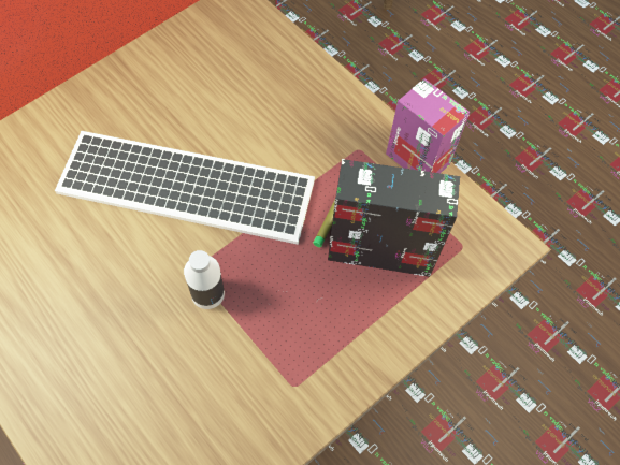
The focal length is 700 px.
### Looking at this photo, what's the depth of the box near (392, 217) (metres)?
1.009 meters

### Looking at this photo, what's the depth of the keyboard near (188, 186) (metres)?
1.208 meters

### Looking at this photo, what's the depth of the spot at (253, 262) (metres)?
1.164 meters

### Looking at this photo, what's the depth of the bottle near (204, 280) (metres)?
1.038 meters

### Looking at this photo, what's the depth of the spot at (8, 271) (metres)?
1.144 meters

